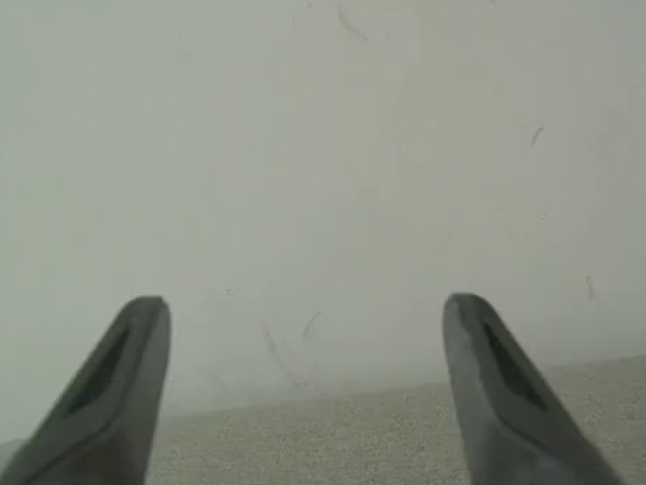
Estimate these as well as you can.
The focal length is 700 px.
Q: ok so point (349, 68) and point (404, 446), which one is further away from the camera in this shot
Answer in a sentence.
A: Of point (349, 68) and point (404, 446), the more remote from the camera is point (349, 68).
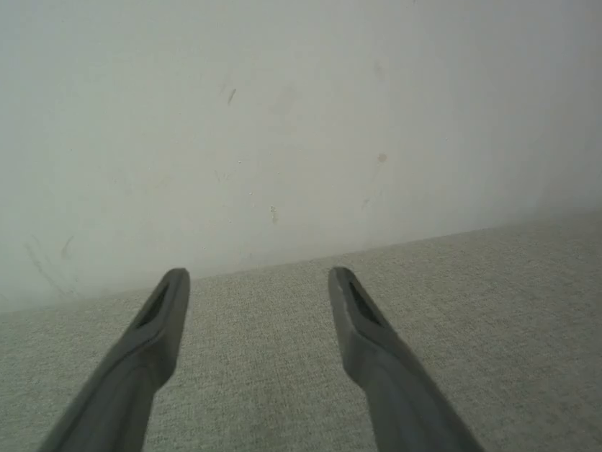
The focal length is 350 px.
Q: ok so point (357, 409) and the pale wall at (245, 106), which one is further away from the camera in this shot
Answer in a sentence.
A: Of point (357, 409) and the pale wall at (245, 106), the more remote from the camera is the pale wall at (245, 106).
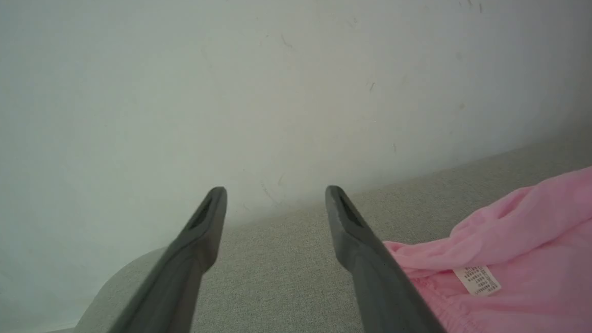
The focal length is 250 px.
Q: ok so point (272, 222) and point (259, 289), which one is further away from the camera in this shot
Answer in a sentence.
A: Of point (272, 222) and point (259, 289), the more remote from the camera is point (272, 222).
